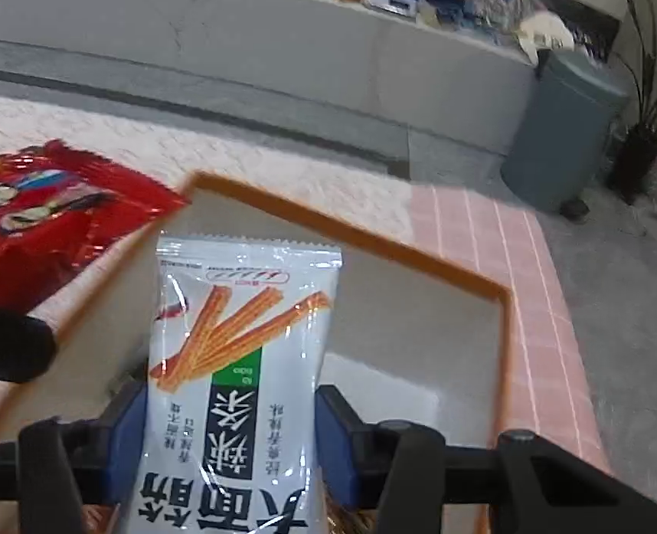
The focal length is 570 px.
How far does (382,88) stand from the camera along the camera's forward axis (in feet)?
4.985

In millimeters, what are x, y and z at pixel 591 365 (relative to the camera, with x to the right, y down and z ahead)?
(547, 199, 1083)

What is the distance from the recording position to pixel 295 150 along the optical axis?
139.2 cm

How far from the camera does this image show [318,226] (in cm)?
34.5

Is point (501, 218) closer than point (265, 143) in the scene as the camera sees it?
Yes

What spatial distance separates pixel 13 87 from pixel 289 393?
1567 mm

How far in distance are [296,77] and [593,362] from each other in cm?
104.9

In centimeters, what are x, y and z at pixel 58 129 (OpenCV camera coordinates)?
(-27.2, -14.3, 52.8)

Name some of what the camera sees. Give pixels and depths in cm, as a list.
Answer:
- open box (502, 349): 31.2 cm
- grey bin (558, 127): 133.0 cm

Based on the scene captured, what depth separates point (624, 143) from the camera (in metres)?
1.562

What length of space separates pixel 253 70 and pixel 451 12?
0.574m

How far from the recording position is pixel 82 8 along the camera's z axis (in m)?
1.412

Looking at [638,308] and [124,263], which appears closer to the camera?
[124,263]

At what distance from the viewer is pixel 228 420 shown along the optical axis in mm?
123

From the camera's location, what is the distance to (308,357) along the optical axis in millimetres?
133

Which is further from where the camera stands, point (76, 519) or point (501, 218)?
point (501, 218)

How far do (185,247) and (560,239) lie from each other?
4.532ft

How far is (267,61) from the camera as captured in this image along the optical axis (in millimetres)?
1504
